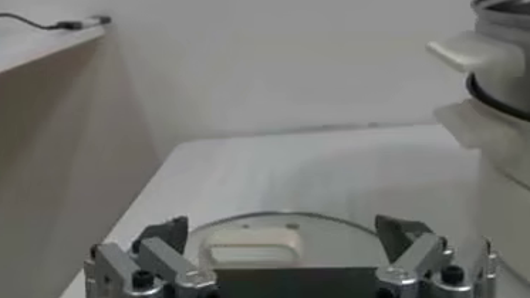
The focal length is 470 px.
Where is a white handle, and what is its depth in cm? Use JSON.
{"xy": [473, 53], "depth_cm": 33.8}
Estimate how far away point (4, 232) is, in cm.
91.6
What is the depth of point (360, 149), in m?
0.678
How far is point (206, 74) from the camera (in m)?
0.767
